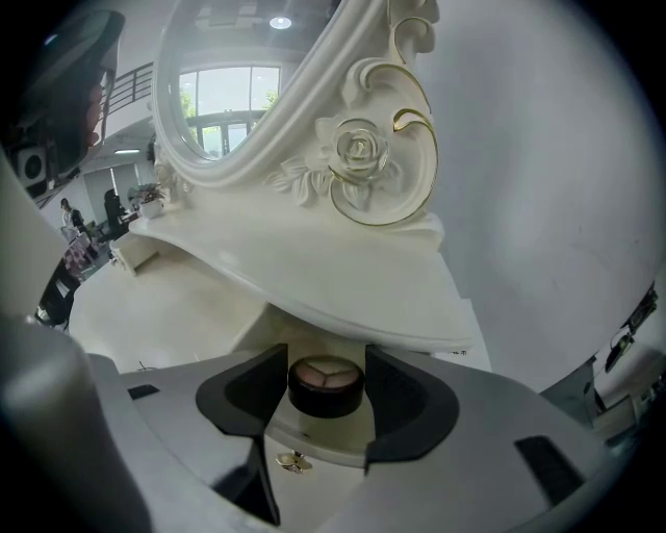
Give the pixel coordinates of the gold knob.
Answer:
[293,462]

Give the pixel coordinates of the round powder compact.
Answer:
(325, 386)

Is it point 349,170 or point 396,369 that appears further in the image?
point 349,170

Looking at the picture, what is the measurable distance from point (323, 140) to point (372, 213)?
105 millimetres

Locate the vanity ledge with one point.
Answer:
(365, 302)

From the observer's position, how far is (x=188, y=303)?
0.654 feet

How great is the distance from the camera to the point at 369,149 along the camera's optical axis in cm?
13.3

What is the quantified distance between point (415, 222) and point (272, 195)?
0.204m

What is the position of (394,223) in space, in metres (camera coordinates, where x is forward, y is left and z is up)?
(0.176, -0.075, 0.053)

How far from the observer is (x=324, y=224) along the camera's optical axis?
0.705ft

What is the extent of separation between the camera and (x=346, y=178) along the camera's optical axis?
0.508 feet

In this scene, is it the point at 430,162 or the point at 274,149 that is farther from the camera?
the point at 274,149

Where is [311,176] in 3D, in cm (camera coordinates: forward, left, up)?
(18.5, 2.5, 11.7)

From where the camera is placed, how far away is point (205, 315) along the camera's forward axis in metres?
0.187

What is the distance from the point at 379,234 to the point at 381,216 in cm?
2.4

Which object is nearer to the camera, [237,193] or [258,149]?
[258,149]

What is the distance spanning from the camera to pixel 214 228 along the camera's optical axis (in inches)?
8.67

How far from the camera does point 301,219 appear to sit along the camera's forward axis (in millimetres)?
224

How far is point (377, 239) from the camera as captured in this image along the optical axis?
0.195 m

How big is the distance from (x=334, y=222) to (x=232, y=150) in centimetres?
19.5
